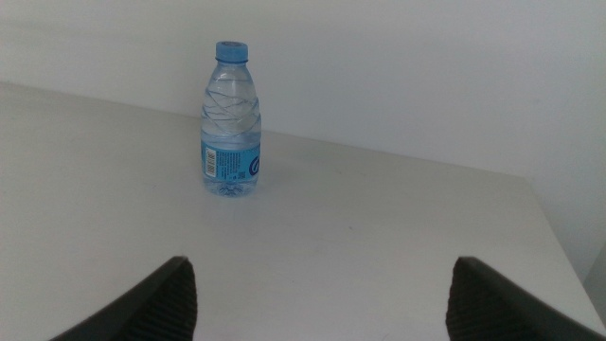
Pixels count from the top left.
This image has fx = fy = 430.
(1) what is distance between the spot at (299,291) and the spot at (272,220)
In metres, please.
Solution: 0.106
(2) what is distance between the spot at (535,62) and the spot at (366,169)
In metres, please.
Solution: 0.255
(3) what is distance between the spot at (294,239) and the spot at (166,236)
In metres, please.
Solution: 0.123
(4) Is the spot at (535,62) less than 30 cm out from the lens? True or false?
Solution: false
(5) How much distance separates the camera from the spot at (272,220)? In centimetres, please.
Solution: 45.3
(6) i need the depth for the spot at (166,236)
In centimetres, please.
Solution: 40.9
